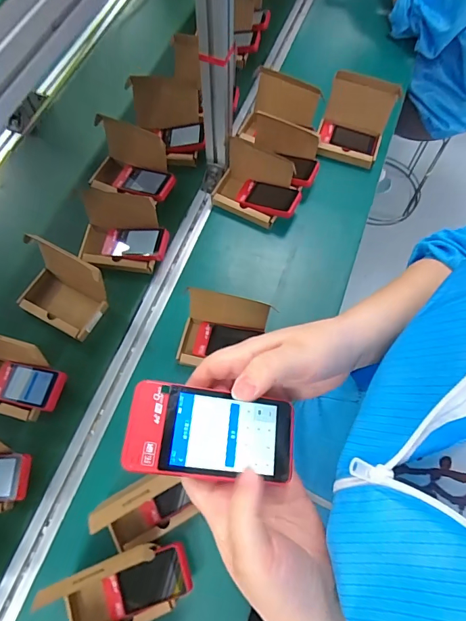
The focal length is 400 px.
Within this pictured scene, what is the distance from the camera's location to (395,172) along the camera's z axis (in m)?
1.730

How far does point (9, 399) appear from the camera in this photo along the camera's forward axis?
26.14 inches

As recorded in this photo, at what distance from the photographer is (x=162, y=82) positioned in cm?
89.7

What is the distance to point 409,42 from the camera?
1034mm

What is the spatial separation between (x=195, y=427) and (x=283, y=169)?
595 millimetres

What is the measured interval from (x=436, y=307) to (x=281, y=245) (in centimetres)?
53.4

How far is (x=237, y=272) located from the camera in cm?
75.8

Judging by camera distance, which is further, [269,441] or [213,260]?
[213,260]

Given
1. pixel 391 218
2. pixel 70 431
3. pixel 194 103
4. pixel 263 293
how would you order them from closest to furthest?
pixel 70 431 → pixel 263 293 → pixel 194 103 → pixel 391 218

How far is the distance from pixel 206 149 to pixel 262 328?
0.437 m

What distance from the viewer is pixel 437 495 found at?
0.760 ft

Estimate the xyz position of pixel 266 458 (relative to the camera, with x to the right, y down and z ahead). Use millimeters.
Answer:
(24, 107, 287)

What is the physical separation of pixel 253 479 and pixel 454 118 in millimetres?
1275

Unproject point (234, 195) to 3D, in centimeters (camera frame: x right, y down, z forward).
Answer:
(0.4, -26.4, 91.5)

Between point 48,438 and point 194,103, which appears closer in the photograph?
point 48,438

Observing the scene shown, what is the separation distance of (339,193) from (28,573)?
0.852 metres

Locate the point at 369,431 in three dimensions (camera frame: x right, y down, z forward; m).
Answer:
(0.094, 0.083, 0.272)

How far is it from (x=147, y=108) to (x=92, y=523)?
0.873 metres

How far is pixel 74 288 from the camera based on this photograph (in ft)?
2.537

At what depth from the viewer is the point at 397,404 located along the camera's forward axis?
0.266 m

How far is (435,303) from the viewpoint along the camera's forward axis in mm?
278

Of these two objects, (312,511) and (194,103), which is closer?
(312,511)

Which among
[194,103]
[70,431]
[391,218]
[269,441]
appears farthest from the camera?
[391,218]
